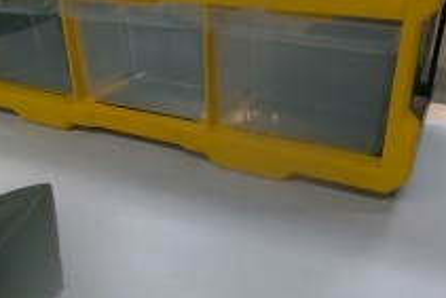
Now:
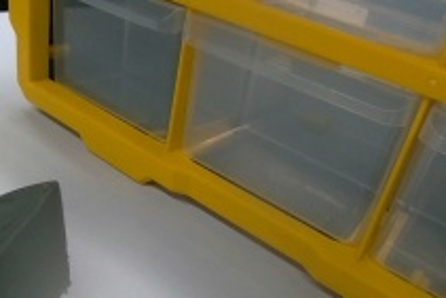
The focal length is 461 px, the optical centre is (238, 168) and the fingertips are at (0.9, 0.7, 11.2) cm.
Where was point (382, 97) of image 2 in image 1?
[184, 12]
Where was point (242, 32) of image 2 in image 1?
out of view
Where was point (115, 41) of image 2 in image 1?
[27, 42]
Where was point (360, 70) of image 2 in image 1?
[167, 1]
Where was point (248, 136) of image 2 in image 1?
[141, 82]
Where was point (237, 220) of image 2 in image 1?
[134, 131]
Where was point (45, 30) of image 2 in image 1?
out of view
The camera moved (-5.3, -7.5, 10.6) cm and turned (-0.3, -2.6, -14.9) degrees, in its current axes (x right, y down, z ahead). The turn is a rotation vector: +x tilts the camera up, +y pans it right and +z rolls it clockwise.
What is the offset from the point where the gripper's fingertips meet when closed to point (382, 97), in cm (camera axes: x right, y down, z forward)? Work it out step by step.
In image 1: (184, 12)
Lens distortion: small
Corrected for the turn = (184, 12) rotated by (0.3, 2.6, 14.9) degrees = (247, 4)
Disparity in x = 247 - 382 = -135 px
Pixels from centre = 247 - 238 = 9 px
Depth = (focal length * move right - pixels from centre * move ahead) / disparity = (461 * (-5.3) - 9 * 10.6) / (-135) = (-2443.3 - 95.4) / (-135) = -2538.7 / (-135) = 18.8 cm
Right of the camera = (x - centre x) * depth / focal length = (382 - 238) * 18.8 / 461 = 5.9 cm
Down from the camera = (y - centre y) * depth / focal length = (97 - 168) * 18.8 / 461 = -2.9 cm
Offset = (right, down, depth) - fingertips = (5.9, -2.9, 18.8) - (0.9, 0.7, 11.2) = (5.0, -3.6, 7.6) cm
Is that point where the fingertips would close? no
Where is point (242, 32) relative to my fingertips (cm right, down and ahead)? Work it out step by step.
In image 1: out of view, so can't triangulate
Estimated depth: about 21.3 cm
Right of the camera = (x - centre x) * depth / focal length = (242 - 238) * 21.3 / 461 = 0.2 cm
Down from the camera = (y - centre y) * depth / focal length = (32 - 168) * 21.3 / 461 = -6.3 cm
Offset = (right, down, depth) - fingertips = (0.2, -6.3, 21.3) - (0.9, 0.7, 11.2) = (-0.7, -7.0, 10.1) cm
Is that point where the fingertips would close? no
